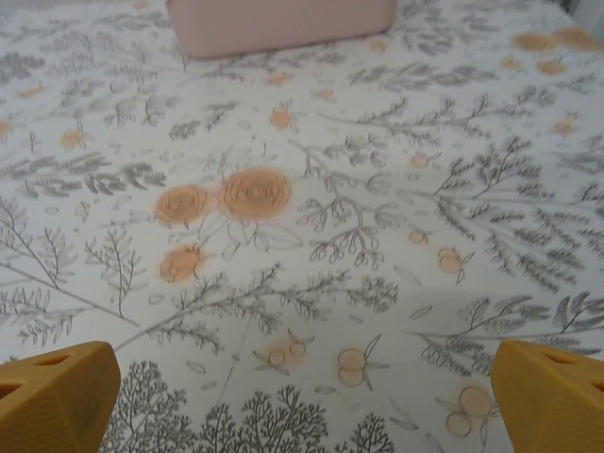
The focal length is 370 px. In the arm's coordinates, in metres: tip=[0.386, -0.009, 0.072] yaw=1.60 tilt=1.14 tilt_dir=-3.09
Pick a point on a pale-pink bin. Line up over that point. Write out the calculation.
Pale-pink bin: pixel (212, 28)
Going straight down, the gripper lands at: (313, 414)
Gap right in the picture ≈ -0.069 m
Gap up in the picture ≈ 0.254 m
Picture right, in the arm's axes = (cos(yaw), sin(yaw)) = (cos(1.60), sin(1.60)) = (-0.029, 1.000)
Picture up, in the arm's axes = (-sin(yaw), cos(yaw)) = (-1.000, -0.029)
Move = gap right * picture right + gap up * picture up = -0.069 * (-0.029, 1.000) + 0.254 * (-1.000, -0.029) = (-0.252, -0.076) m
Target = tip + move = (0.386, -0.009) + (-0.252, -0.076) = (0.134, -0.085) m
Length of the move = sqrt((-0.252)^2 + (-0.076)^2) = 0.263 m
Lined up already (within 0.02 m)? 0.263 >= 0.02, so no
